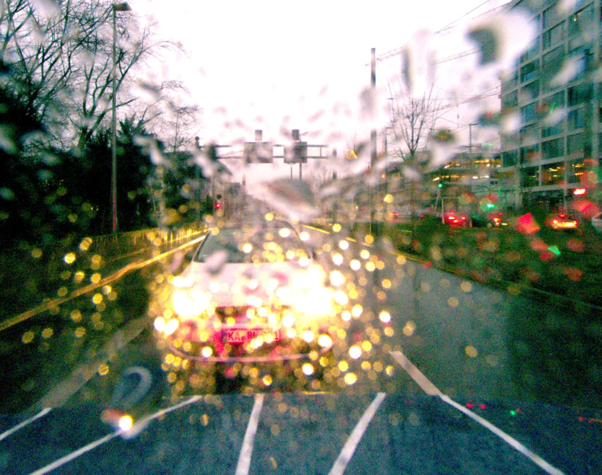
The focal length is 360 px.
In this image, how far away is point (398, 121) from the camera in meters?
14.2

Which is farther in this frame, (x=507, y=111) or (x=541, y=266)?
(x=507, y=111)

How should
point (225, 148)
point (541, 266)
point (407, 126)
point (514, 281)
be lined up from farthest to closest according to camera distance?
point (225, 148), point (407, 126), point (541, 266), point (514, 281)

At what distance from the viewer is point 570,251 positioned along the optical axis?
12.7m

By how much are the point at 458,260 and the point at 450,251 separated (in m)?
2.50

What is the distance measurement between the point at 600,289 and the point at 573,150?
53.1m

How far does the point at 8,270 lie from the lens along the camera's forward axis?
19.4ft

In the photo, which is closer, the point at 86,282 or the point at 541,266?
the point at 86,282

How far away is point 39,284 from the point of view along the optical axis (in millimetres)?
6849

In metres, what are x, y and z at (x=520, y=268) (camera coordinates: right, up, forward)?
(5.14, -0.71, 9.26)

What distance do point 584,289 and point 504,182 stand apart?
269 ft

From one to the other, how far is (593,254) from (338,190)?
1846 cm

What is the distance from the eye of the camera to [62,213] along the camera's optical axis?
1365 centimetres

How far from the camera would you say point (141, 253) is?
13.0 metres

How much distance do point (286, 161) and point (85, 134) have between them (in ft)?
52.7

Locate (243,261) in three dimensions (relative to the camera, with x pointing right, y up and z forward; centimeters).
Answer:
(-106, -42, 625)

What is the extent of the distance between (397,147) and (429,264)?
5830 millimetres

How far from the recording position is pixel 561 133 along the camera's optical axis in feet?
167

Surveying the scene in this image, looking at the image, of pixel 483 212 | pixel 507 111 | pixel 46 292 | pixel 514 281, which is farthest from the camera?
pixel 483 212

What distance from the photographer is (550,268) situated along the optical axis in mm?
9727

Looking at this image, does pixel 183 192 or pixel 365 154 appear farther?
pixel 183 192

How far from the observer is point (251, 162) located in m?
28.4

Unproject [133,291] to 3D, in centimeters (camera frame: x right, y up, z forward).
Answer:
(-374, -120, 759)
